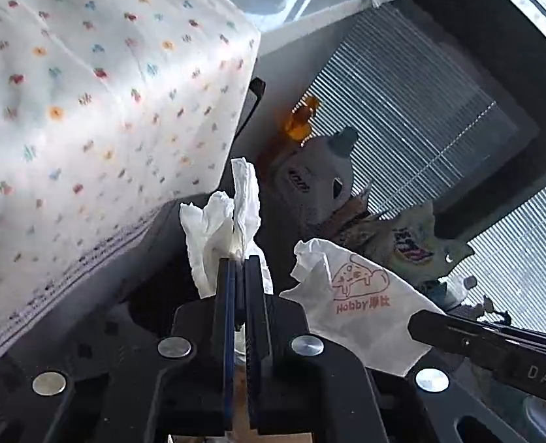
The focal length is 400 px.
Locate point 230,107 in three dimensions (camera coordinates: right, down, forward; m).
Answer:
(-0.034, -0.093, 0.317)

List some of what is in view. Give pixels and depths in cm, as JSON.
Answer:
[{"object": "crumpled tissue", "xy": [224, 224], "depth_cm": 13.5}]

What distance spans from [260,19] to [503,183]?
2.300ft

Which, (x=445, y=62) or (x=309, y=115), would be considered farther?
(x=309, y=115)

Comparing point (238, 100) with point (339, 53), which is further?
point (339, 53)

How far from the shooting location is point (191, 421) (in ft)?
0.23

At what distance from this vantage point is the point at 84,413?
67mm

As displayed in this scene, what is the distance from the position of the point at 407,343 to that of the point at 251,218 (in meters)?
0.14

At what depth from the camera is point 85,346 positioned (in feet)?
3.05

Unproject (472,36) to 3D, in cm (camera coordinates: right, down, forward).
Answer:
(38.8, -33.2, 63.4)

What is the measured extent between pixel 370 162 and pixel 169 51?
764 mm

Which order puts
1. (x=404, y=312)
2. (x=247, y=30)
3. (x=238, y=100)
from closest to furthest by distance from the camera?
(x=404, y=312) < (x=247, y=30) < (x=238, y=100)

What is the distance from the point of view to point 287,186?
943 millimetres

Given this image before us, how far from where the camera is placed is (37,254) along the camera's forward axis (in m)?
0.22

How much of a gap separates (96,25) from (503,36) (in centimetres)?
70.6

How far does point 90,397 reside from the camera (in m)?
0.07

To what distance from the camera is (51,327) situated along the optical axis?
55.4 cm

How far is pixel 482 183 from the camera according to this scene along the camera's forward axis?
80.1 cm
